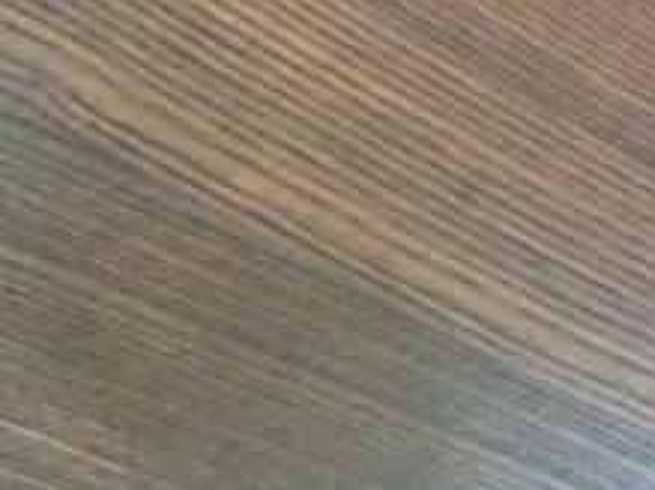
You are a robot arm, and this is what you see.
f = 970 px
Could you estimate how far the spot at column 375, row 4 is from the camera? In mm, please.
207 mm
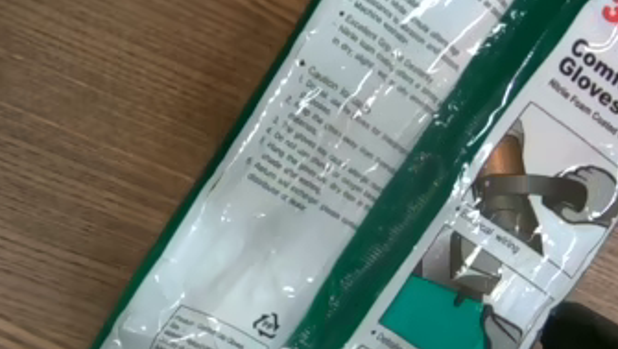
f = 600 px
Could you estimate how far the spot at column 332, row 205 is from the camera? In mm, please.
190 mm
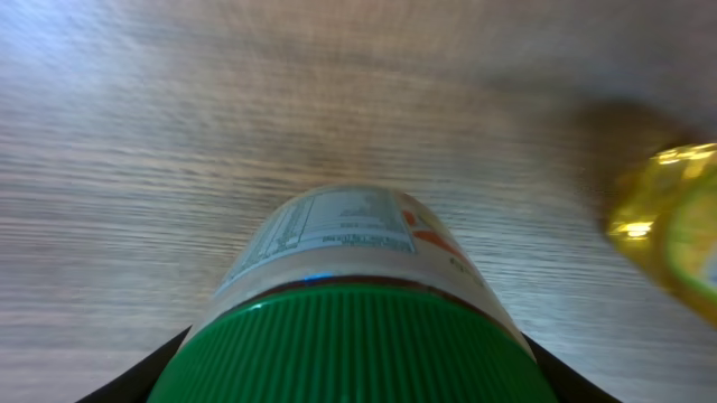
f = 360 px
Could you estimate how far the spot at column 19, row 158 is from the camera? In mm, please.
130 mm
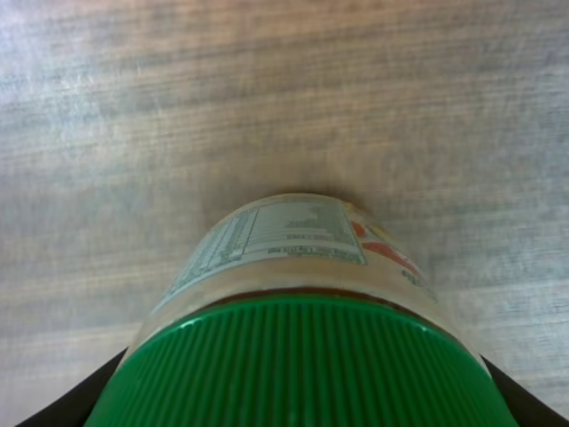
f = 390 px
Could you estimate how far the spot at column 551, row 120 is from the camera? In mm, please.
102 mm
